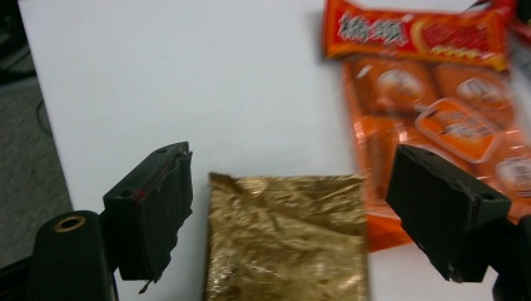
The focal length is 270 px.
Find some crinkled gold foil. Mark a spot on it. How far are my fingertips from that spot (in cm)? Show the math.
Where the fingertips would meet: pixel (288, 168), depth ≈ 11.4 cm
Crinkled gold foil: pixel (288, 241), depth ≈ 14.2 cm
Ahead = object depth − fingertip depth = 14.2 − 11.4 = 2.8 cm
Right of the fingertips ≈ 0.2 cm
Down from the fingertips ≈ 4.0 cm
Straight-line distance = √(ahead² + right² + down²) = √(2.8² + 0.2² + 4.0²) = 4.9 cm
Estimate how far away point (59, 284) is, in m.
0.047
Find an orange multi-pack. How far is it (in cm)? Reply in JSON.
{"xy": [430, 97], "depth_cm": 21.4}
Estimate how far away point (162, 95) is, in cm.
21.7
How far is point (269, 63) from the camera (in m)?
0.249
